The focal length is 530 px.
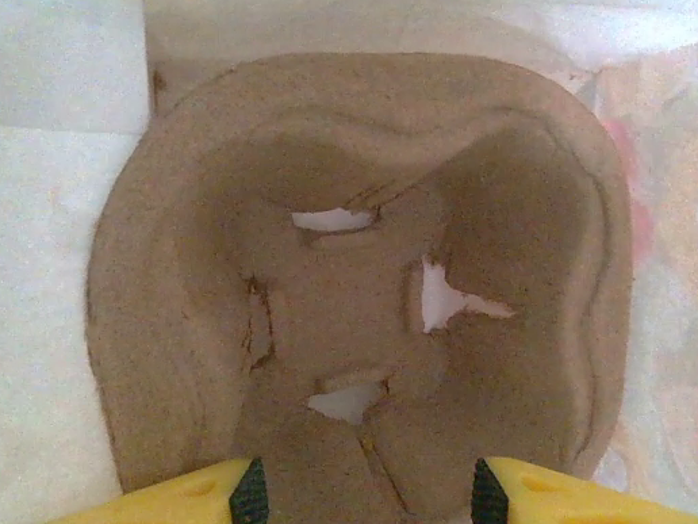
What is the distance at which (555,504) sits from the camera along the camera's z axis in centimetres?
7.0

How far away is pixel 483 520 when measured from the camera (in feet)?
0.282

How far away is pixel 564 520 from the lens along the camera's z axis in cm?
6.7

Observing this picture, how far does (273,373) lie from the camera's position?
0.409 ft

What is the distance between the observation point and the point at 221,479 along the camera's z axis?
8.0 cm

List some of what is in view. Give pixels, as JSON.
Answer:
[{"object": "brown pulp carrier", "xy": [359, 272]}]

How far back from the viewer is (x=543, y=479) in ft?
0.254

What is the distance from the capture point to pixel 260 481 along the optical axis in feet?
0.290

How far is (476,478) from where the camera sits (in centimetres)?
8.9
